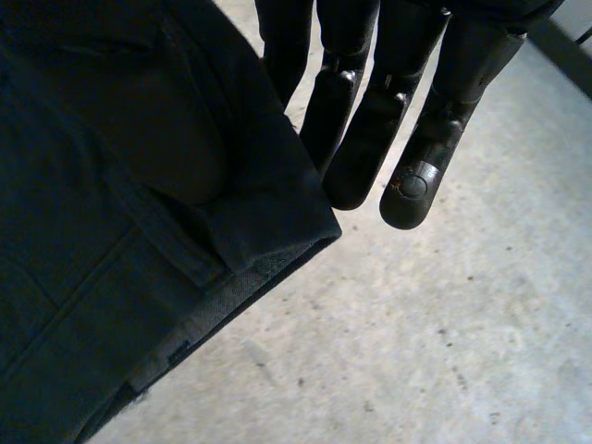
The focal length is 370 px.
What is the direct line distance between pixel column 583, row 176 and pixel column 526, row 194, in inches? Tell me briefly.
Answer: Pixel column 583, row 176 and pixel column 526, row 194 sit about 9 in from each other.
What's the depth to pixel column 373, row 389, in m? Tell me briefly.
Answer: Pixel column 373, row 389 lies at roughly 0.55 m from the camera.
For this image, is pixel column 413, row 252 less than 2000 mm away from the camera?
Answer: Yes.
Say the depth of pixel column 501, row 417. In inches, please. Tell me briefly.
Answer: The z-distance from the camera to pixel column 501, row 417 is 23 in.
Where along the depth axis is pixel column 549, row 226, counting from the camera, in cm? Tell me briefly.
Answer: The camera sees pixel column 549, row 226 at a depth of 80 cm.
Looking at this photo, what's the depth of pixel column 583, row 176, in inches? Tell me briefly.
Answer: In camera coordinates, pixel column 583, row 176 has a depth of 36 in.
